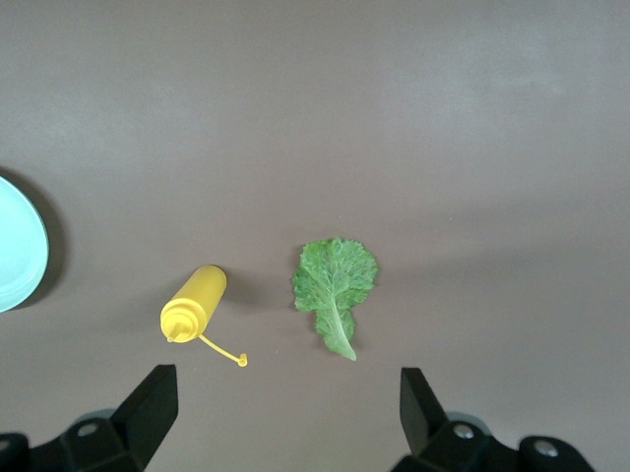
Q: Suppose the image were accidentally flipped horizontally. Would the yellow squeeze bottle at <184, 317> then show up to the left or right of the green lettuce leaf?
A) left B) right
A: B
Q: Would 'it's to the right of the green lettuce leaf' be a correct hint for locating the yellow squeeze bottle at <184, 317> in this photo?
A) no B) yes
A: A
